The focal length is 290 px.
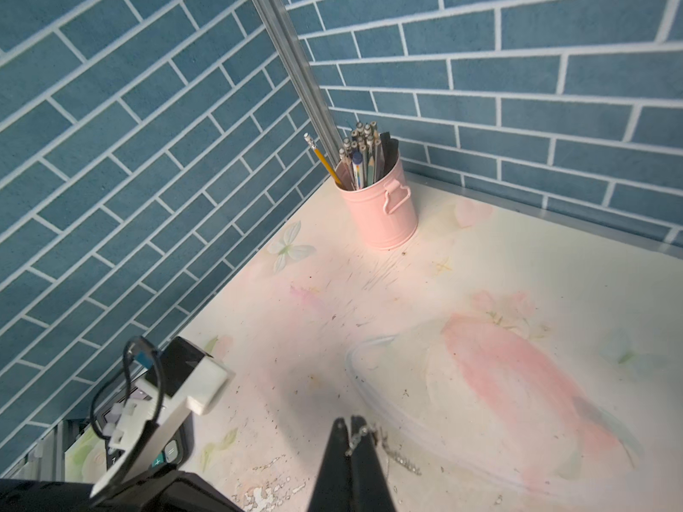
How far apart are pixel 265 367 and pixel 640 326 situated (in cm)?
43.3

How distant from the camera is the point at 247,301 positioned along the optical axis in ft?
1.664

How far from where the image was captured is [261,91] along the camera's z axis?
54.1 centimetres

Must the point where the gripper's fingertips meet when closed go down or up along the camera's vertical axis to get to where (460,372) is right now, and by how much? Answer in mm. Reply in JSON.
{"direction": "down", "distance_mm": 66}

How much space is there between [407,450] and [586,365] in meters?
0.191

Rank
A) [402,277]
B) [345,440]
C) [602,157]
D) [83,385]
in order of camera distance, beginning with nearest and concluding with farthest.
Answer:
1. [345,440]
2. [602,157]
3. [402,277]
4. [83,385]

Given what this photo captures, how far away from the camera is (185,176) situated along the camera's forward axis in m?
0.508

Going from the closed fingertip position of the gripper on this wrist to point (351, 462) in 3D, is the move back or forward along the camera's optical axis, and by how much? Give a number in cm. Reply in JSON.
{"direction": "back", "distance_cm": 2.2}

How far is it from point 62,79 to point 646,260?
71.4cm

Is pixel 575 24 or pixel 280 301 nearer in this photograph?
pixel 575 24

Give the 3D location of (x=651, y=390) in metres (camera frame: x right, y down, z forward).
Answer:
(0.270, 0.109, 0.245)

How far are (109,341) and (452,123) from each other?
672mm

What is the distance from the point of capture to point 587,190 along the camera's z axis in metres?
0.336

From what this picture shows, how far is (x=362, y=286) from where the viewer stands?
429mm

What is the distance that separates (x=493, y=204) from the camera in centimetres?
43.1

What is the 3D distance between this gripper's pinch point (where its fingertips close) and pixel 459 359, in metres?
0.267

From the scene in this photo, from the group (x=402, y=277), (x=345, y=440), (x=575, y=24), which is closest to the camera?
(x=345, y=440)

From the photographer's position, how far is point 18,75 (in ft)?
1.167

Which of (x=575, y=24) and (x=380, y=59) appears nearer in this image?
(x=575, y=24)

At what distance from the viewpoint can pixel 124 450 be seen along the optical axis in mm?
167

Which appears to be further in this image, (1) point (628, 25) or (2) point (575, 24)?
(2) point (575, 24)

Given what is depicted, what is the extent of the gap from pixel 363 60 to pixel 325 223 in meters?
0.250

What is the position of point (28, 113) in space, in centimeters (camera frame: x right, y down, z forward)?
(-39.5, -16.7, 37.0)

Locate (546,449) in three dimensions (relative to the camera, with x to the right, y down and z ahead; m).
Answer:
(0.182, 0.160, 0.249)

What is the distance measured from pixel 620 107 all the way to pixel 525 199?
0.153 meters

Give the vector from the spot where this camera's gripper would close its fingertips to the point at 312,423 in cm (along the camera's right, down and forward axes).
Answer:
(-3.6, 13.5, 24.8)

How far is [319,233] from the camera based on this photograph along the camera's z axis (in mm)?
536
